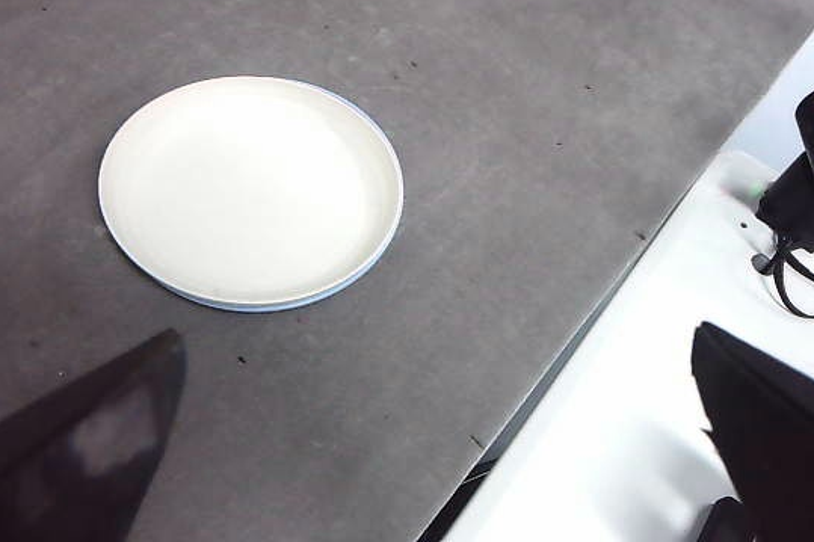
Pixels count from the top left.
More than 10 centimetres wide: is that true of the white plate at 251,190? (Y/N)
Y
